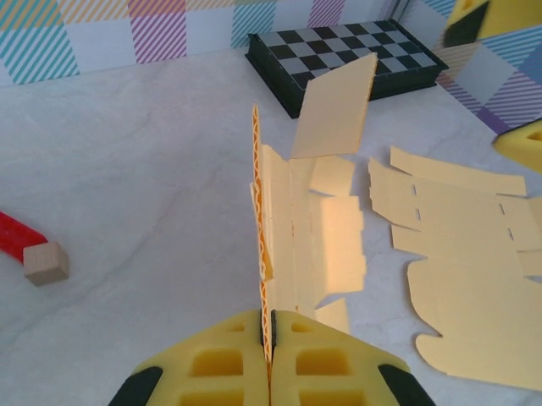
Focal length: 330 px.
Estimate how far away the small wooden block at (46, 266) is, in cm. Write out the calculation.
True size ≈ 3.9 cm
Edges: (41, 244), (50, 282)
Apparent size = sqrt((50 - 41)^2 + (282 - 244)^2) = 39 px
Depth = focal length * true size / apparent size = 330 * 3.9 / 39 = 33.0 cm
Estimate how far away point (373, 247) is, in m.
0.430
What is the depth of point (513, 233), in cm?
48.3
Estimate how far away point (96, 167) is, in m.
0.421
